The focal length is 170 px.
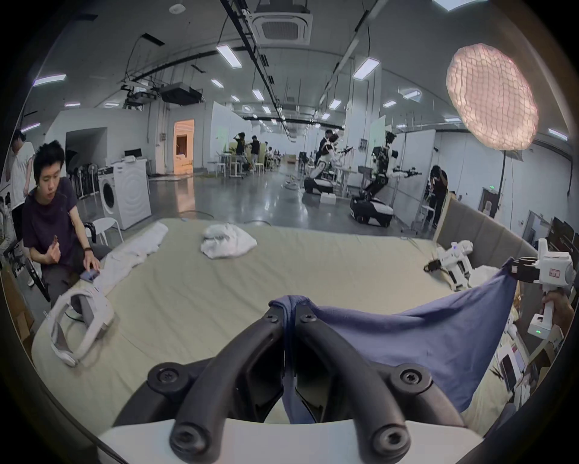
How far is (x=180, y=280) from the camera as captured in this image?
487 millimetres

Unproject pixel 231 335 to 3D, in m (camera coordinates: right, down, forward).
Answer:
(-0.143, 0.252, 0.353)

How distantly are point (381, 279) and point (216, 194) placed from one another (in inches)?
139.85

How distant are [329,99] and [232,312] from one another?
768.4 cm

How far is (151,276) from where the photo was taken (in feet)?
1.539

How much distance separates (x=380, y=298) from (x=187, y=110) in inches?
312.71

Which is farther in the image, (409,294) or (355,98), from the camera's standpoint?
(355,98)

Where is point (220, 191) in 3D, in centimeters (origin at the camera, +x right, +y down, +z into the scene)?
(-159.4, -93.2, 364.1)

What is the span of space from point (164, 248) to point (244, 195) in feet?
9.705

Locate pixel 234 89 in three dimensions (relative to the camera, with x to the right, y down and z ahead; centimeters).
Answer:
(-224.5, -576.2, 505.9)

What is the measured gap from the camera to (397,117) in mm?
5101

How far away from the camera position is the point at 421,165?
2170mm

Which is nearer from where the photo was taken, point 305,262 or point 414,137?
point 305,262

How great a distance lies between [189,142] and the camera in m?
5.495

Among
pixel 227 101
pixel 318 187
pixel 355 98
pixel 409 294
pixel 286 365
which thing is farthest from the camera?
pixel 227 101

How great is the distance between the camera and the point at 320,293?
1.728 ft

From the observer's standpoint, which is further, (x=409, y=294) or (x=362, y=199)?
(x=362, y=199)

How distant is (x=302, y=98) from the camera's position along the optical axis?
5.741m

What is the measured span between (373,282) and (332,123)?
7.257 m

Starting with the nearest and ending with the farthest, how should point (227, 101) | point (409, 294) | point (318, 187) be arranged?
1. point (409, 294)
2. point (318, 187)
3. point (227, 101)

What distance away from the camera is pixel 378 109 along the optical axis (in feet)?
14.315

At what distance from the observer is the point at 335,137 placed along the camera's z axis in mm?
3609

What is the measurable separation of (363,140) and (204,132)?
5805 millimetres
